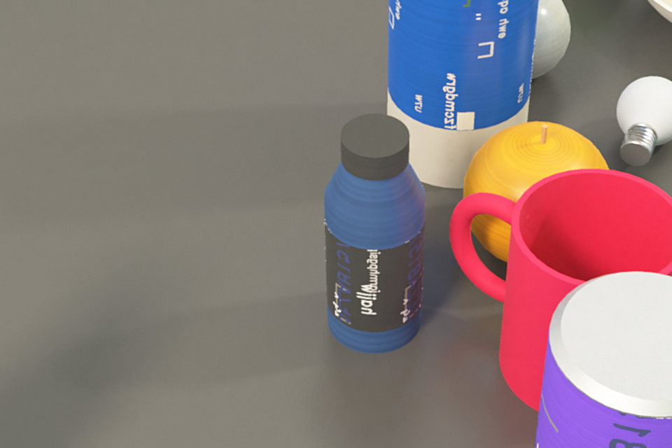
Q: What's the camera's distance to the bottle at [374, 238]? (in m) Format: JSON
A: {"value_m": 0.636}
Q: What's the camera's distance to the bulb at [645, 118]? (in m) Format: JSON
A: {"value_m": 0.768}
Q: What's the camera's distance to the point at [669, 289]? (in m) Format: JSON
A: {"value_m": 0.563}
Q: What's the camera's distance to the point at [561, 39]? (in m) Format: JSON
A: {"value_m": 0.810}
Q: What's the camera's distance to the point at [411, 250]? (in m) Format: JSON
A: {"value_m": 0.650}
Q: What's the camera's distance to the point at [639, 421]? (in m) Format: JSON
A: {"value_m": 0.525}
